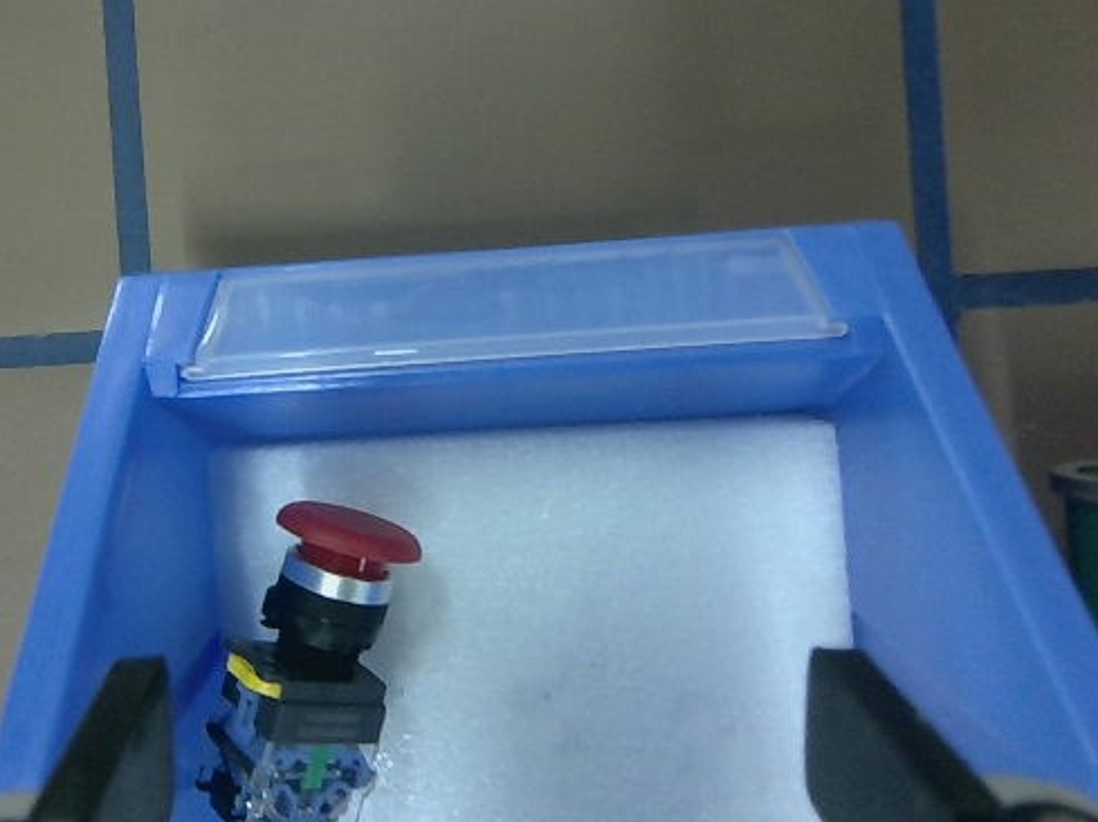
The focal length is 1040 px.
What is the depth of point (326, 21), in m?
0.317
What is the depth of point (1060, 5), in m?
0.300
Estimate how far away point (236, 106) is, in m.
0.320
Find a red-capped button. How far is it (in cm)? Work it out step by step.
Pixel: (351, 542)
Edges: (279, 524), (419, 559)
Size in the image = sqrt((419 - 279)^2 + (559 - 524)^2) = 144 px
Real size: about 3.6 cm
Depth = focal length * real size / size in the image = 1040 * 3.6 / 144 = 26.0 cm
